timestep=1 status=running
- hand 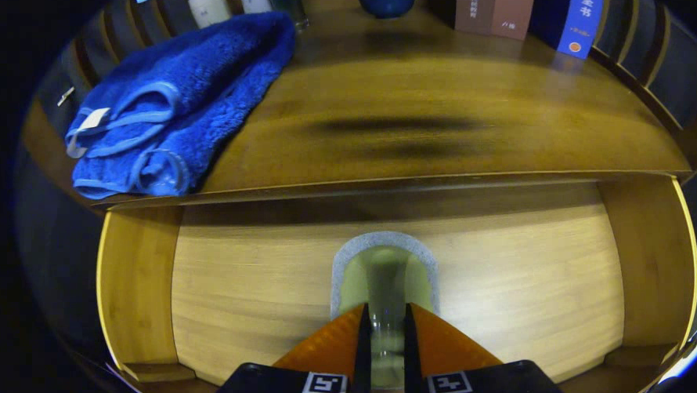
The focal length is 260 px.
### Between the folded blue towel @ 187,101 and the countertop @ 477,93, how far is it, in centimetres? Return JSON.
{"estimate_cm": 15.5}

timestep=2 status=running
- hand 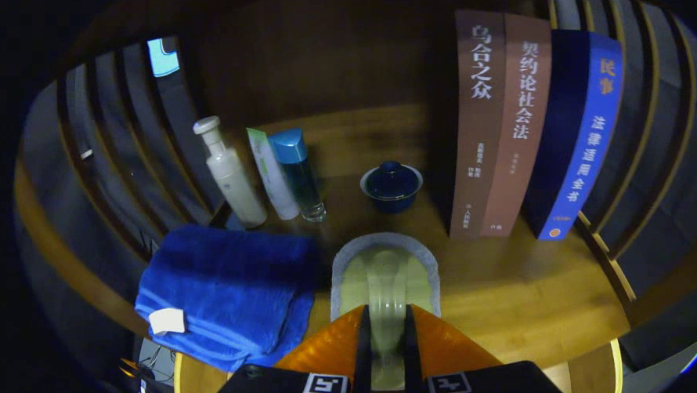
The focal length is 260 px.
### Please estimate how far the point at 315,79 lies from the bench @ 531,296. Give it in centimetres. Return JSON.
{"estimate_cm": 39.9}

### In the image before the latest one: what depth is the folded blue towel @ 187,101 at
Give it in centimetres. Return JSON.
{"estimate_cm": 10.2}

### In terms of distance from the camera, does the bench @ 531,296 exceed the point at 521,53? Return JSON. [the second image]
{"estimate": true}

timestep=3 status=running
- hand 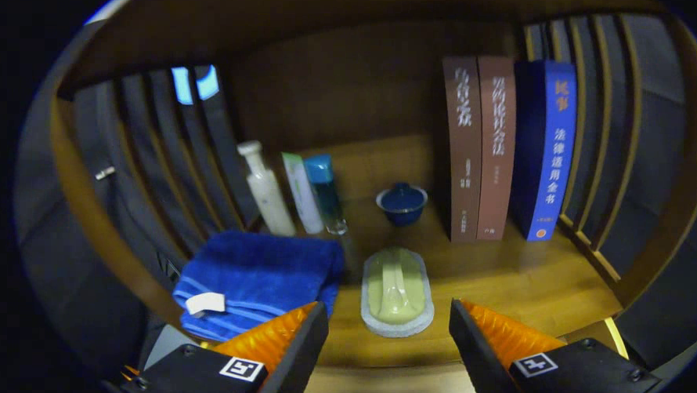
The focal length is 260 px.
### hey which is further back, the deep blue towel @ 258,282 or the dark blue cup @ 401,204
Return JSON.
{"estimate": "dark blue cup"}

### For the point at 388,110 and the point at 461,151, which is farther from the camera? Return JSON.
{"estimate": "point at 388,110"}

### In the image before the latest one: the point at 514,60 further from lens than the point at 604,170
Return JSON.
{"estimate": false}

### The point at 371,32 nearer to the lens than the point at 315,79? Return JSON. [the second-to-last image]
{"estimate": true}

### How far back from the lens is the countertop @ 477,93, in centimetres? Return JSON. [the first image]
{"estimate_cm": 12.1}

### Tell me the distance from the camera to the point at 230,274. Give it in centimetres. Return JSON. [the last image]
{"estimate_cm": 26.4}

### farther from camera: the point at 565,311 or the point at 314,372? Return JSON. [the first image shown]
{"estimate": "point at 565,311"}

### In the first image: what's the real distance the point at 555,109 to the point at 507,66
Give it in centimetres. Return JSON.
{"estimate_cm": 5.7}

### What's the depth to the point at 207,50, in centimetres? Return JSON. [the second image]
{"estimate_cm": 29.1}

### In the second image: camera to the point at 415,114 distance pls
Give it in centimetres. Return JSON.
{"estimate_cm": 34.2}

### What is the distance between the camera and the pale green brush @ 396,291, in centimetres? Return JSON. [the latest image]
{"estimate_cm": 21.7}

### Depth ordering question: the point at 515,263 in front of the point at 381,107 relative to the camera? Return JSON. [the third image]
{"estimate": true}

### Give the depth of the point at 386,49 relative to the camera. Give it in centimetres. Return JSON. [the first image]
{"estimate_cm": 16.5}

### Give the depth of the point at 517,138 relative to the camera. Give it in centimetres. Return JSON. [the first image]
{"estimate_cm": 10.0}

